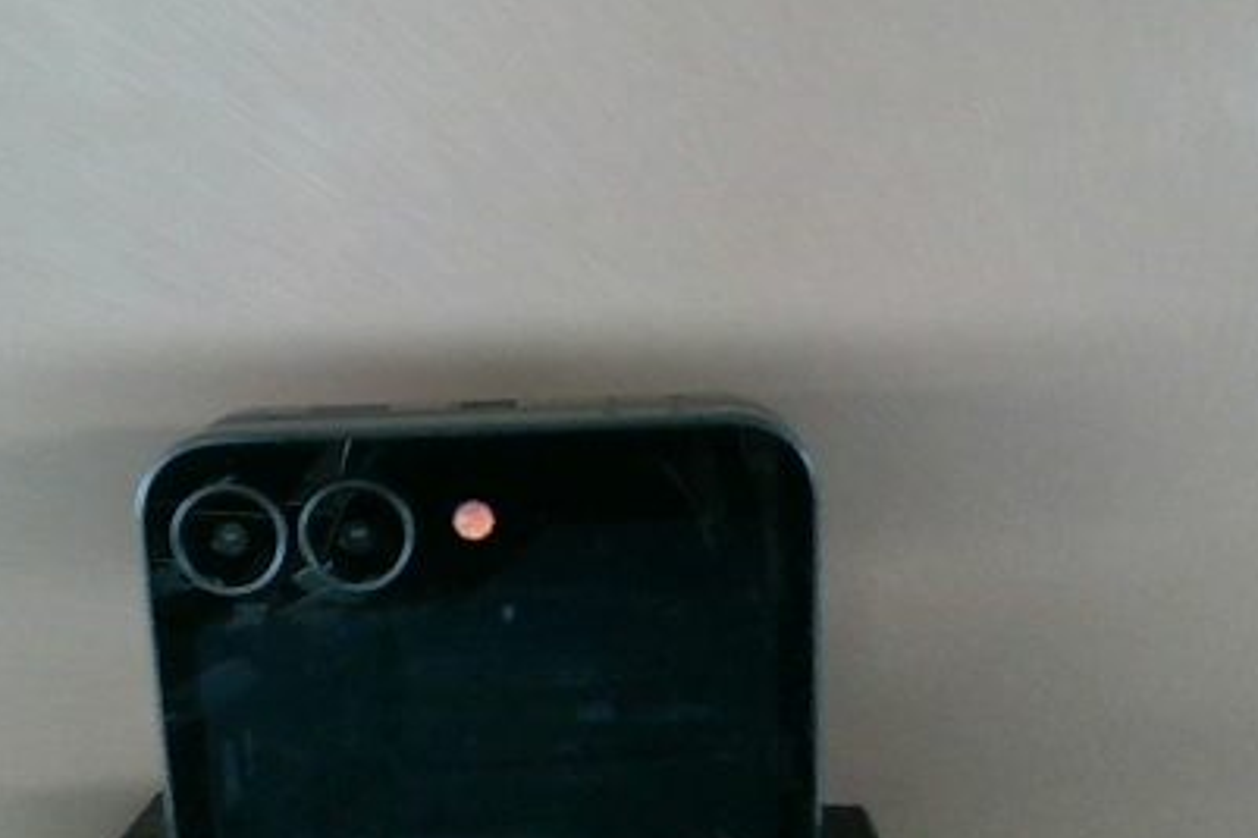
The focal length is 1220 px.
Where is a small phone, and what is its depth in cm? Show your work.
Location: (484, 648)
Opposite edges: (169, 768), (815, 749)
Span in the image = √((815 − 169)² + (768 − 749)²) = 646 px
Actual span ≈ 6.9 cm
Depth = focal length × actual span / span in the image = 1220 × 6.9 / 646 = 13.0 cm
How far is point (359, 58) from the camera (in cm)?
16.4
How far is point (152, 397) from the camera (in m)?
0.165
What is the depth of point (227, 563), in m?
0.123
